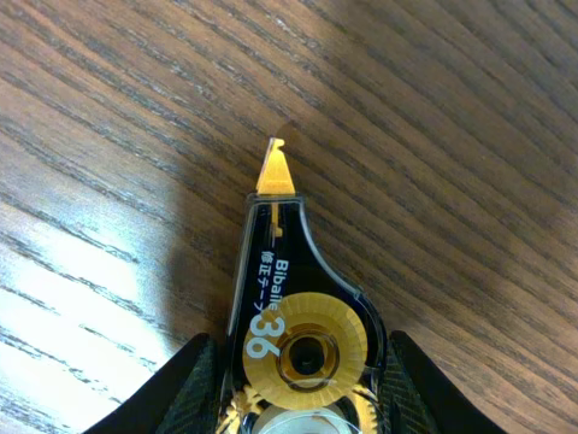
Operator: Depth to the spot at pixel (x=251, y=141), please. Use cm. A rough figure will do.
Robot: 9 cm
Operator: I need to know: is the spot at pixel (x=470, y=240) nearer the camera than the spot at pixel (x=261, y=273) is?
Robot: Nope
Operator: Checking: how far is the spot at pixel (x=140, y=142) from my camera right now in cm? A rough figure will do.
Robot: 9 cm
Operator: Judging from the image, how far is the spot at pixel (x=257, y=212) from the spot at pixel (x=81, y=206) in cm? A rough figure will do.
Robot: 4 cm
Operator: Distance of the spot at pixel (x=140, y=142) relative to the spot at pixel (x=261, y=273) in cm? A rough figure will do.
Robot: 4 cm
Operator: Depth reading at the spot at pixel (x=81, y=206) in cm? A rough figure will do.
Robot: 9 cm
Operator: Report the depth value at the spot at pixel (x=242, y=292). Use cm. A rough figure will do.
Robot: 8 cm
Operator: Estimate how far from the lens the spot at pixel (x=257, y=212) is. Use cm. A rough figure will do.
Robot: 8 cm
